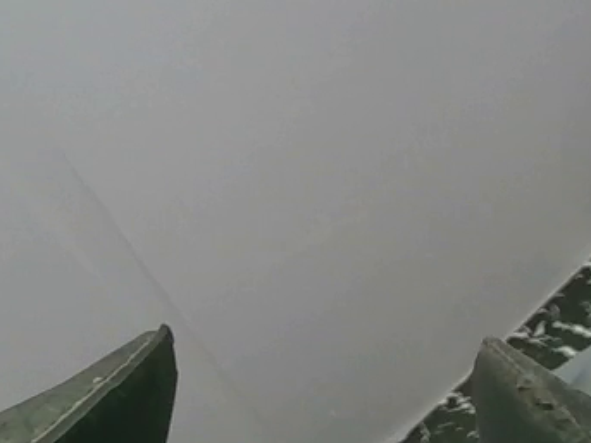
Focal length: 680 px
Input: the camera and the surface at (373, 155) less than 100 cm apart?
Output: Yes
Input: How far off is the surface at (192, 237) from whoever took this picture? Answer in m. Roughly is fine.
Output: 0.63 m
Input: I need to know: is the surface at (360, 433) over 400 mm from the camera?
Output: Yes
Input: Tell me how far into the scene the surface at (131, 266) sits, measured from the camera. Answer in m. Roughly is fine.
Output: 0.61 m
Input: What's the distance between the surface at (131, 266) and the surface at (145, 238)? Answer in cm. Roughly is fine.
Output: 3 cm
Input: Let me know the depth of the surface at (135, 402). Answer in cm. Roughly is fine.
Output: 12 cm
